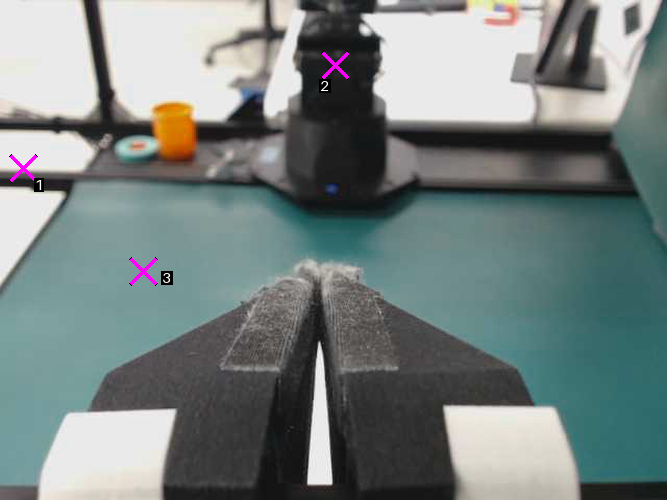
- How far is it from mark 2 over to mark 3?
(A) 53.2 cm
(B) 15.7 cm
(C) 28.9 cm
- C
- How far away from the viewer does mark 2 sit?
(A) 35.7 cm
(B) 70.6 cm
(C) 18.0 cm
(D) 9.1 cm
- B
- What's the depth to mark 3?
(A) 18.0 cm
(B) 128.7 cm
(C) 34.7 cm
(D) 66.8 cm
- D
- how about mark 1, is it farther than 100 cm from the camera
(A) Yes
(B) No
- B
